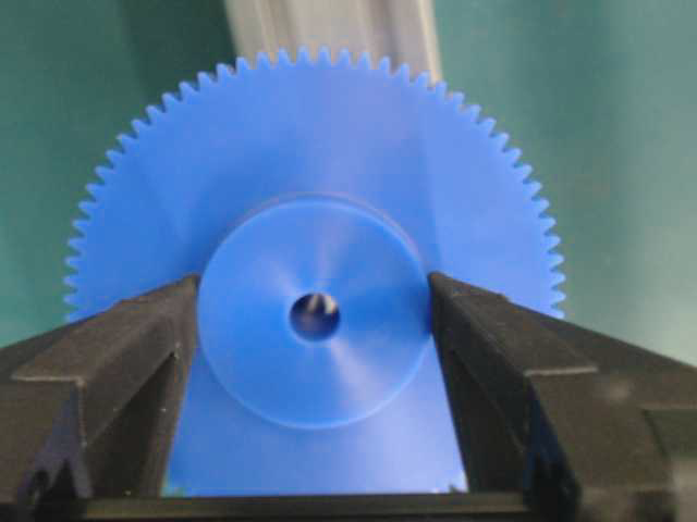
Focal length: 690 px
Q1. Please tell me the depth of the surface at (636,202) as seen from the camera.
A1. approx. 9.3 in

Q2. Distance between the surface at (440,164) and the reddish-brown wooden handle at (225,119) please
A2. I don't see any reddish-brown wooden handle in this image.

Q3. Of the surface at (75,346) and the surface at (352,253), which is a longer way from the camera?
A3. the surface at (352,253)

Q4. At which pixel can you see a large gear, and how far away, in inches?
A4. (316,207), 5.8 in

